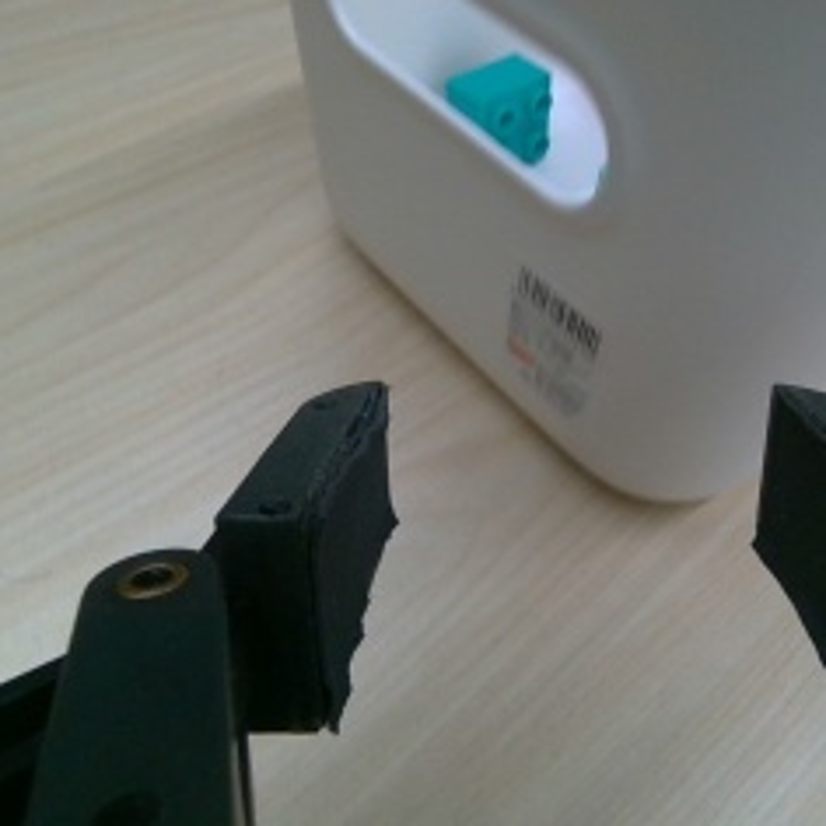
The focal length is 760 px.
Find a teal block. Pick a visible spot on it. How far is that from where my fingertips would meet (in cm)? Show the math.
Where the fingertips would meet: pixel (578, 456), depth ≈ 11.4 cm
Teal block: pixel (505, 103), depth ≈ 24.8 cm
Ahead = object depth - fingertip depth = 24.8 - 11.4 = 13.4 cm
Right of the fingertips ≈ -1.2 cm
Down from the fingertips ≈ -10.7 cm
Total distance = √(ahead² + right² + down²) = √(13.4² + (-1.2)² + (-10.7)²) = 17.2 cm
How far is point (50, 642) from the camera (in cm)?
17.3
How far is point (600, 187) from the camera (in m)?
0.13
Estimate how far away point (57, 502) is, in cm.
19.3
